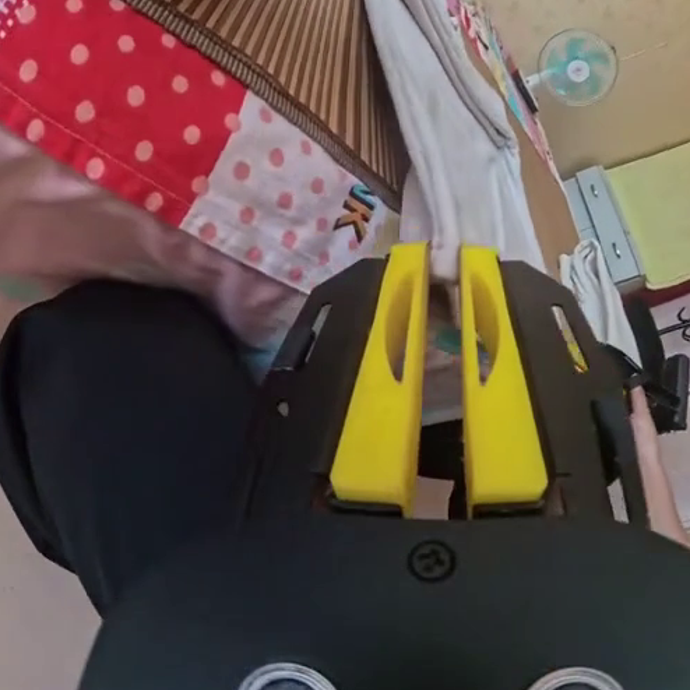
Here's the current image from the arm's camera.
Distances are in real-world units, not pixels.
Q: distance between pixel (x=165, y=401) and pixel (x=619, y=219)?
2.625 metres.
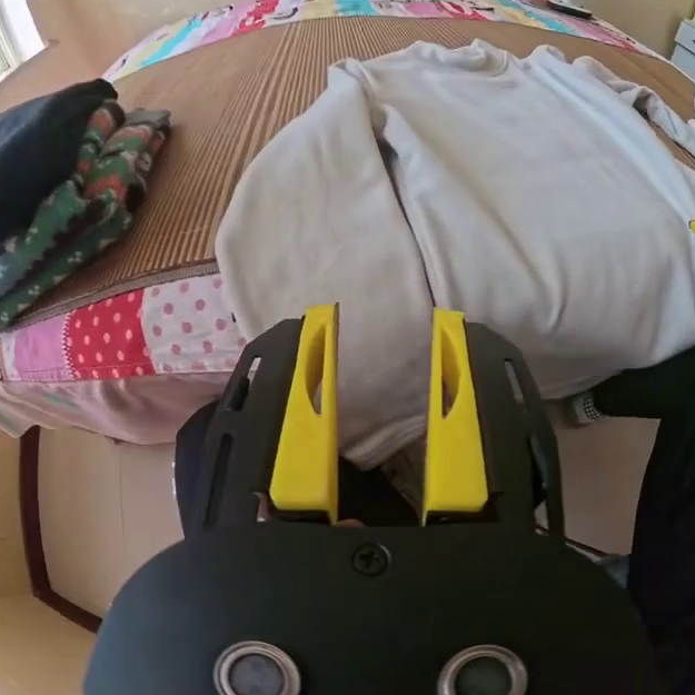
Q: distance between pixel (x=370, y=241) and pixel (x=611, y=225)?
0.223 metres.
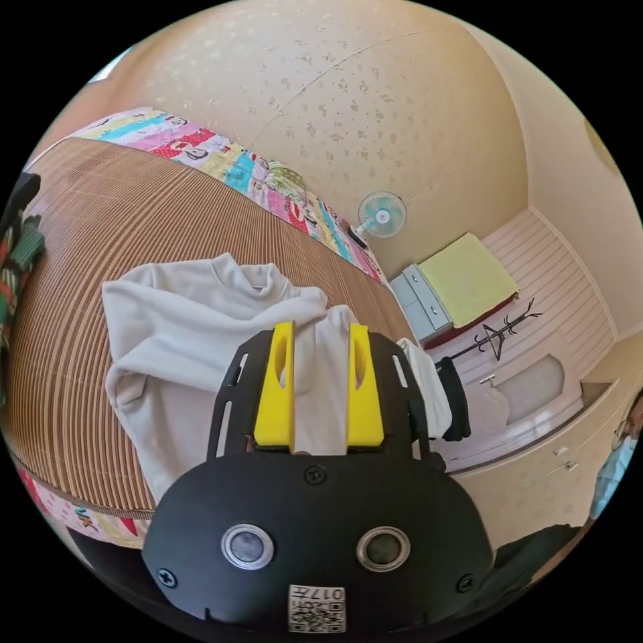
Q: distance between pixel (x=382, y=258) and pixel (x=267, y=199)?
1.597 metres.
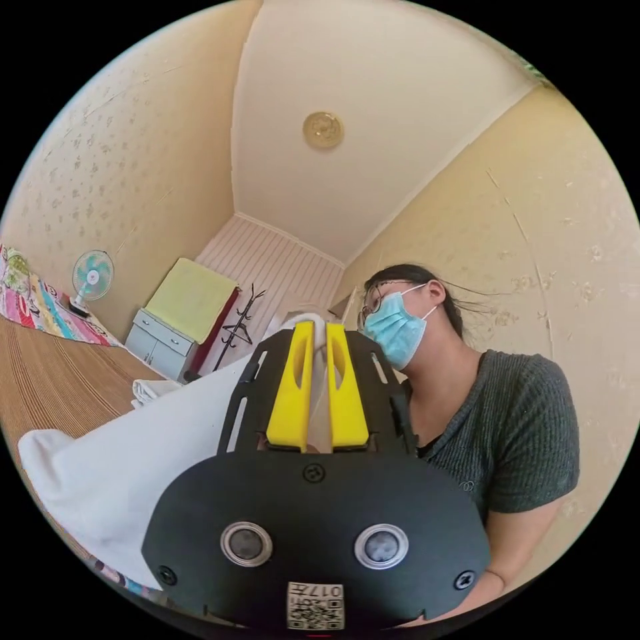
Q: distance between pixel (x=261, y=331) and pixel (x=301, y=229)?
1.758 metres.
